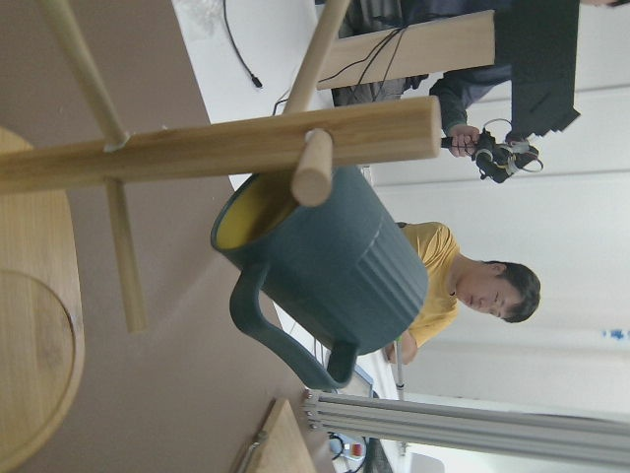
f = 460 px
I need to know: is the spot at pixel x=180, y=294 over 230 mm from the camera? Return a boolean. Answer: True
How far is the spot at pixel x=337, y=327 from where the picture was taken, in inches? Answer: Somewhere near 9.1 in.
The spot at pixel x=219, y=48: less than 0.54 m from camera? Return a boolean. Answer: False
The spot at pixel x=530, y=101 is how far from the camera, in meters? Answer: About 0.962 m from the camera.
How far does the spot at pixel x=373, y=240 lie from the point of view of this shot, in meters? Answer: It's 0.220 m away.
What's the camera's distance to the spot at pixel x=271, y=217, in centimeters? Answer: The spot at pixel x=271, y=217 sits about 26.9 cm away.
